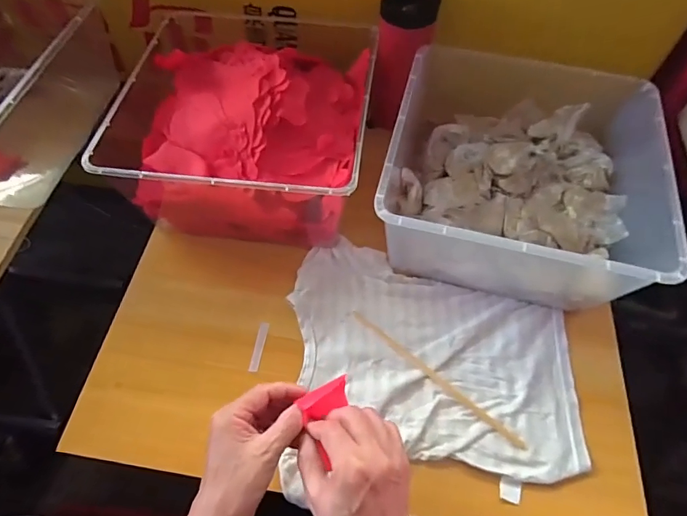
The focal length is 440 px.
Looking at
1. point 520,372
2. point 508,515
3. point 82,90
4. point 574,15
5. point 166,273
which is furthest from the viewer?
point 574,15

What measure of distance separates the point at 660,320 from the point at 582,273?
0.762m

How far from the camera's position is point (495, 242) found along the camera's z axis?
0.427m

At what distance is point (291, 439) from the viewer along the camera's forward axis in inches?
14.50

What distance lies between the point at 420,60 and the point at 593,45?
0.409m

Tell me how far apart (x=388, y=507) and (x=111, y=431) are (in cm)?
35.4

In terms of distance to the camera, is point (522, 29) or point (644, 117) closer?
point (644, 117)

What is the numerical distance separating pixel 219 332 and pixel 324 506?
1.174 feet

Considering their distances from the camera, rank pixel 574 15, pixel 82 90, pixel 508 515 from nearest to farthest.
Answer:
pixel 508 515, pixel 82 90, pixel 574 15

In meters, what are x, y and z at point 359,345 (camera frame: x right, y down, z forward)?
(0.018, 0.101, 0.510)

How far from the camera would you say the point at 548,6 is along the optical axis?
77.3cm

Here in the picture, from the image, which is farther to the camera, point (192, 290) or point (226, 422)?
point (192, 290)

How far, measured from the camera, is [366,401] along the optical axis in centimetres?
47.6

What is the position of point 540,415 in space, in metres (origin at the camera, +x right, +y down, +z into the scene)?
(0.211, 0.170, 0.478)

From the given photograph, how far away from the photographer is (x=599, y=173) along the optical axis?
57.1 cm

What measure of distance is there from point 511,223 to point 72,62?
2.284ft

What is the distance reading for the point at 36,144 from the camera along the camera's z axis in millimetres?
634

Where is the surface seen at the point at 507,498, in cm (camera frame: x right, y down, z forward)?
(16.2, 23.8, 44.1)

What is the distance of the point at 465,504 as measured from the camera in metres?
0.434

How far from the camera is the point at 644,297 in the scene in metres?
1.090

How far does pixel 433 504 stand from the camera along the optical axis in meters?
0.428

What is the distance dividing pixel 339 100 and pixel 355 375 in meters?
0.354

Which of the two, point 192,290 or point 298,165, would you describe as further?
point 192,290
